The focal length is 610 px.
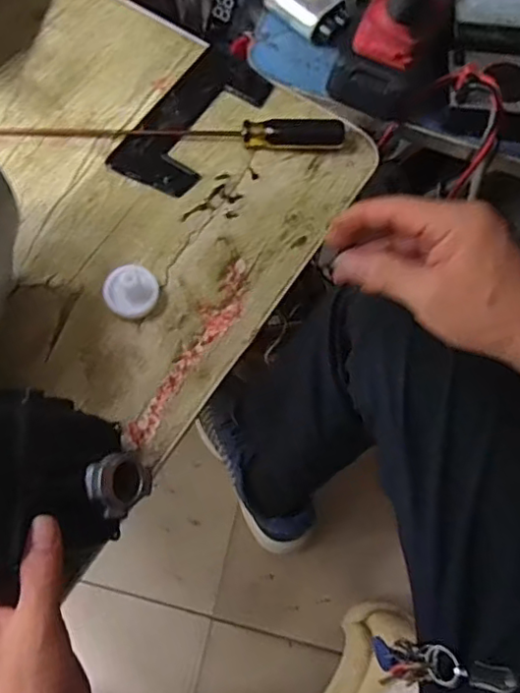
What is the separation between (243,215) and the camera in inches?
22.11

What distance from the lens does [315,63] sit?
2.136ft

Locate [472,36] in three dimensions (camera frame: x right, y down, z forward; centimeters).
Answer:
(20.6, -30.8, 65.5)

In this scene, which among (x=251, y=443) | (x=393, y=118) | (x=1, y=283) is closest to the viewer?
(x=1, y=283)

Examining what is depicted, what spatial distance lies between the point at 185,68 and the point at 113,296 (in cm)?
27.2

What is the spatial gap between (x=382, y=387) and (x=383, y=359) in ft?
0.082

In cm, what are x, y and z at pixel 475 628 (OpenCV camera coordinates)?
(16.6, 22.3, 49.3)

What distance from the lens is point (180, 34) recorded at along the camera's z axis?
63.5cm

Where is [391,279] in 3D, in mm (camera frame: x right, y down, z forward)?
(81, -42, 403)

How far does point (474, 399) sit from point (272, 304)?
17.7 cm

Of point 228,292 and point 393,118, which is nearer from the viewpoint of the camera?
point 228,292

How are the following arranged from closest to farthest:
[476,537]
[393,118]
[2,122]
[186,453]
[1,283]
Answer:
1. [1,283]
2. [476,537]
3. [2,122]
4. [393,118]
5. [186,453]

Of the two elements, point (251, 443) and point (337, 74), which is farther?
point (251, 443)

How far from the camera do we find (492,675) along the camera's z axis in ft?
1.575

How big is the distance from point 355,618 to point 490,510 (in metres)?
0.459

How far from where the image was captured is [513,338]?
384 millimetres

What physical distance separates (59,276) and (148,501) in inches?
18.98

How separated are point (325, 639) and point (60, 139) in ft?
2.486

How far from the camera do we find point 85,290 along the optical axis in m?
0.516

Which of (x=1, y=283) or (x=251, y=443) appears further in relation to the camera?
(x=251, y=443)

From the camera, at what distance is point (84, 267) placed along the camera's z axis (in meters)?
0.524

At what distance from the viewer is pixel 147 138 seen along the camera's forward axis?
0.580m

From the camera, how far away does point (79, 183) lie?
1.818 ft
